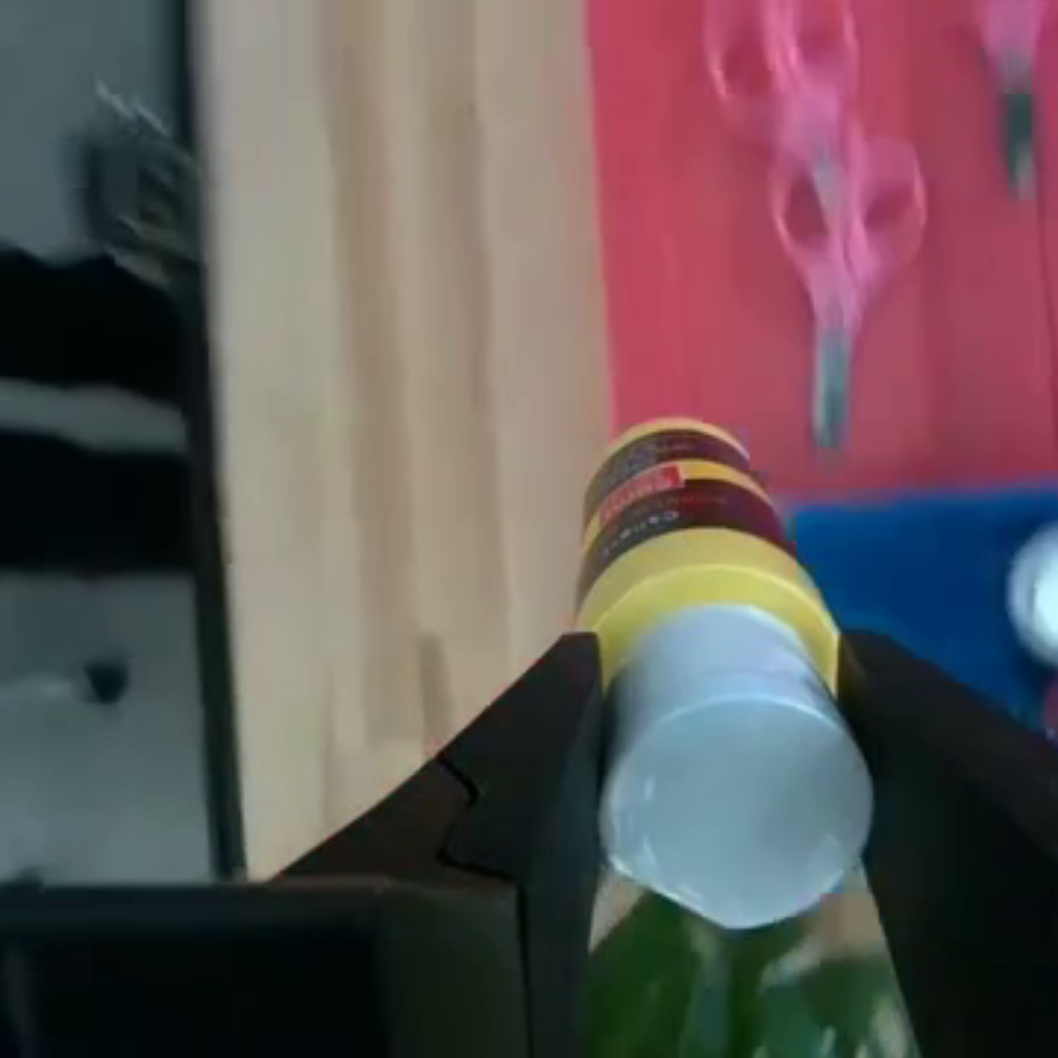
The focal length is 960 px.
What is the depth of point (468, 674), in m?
0.415
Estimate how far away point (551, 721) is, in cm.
8.1
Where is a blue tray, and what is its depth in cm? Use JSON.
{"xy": [906, 556], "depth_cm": 32.2}
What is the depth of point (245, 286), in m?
0.445
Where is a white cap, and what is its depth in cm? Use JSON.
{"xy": [736, 783], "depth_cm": 9.3}
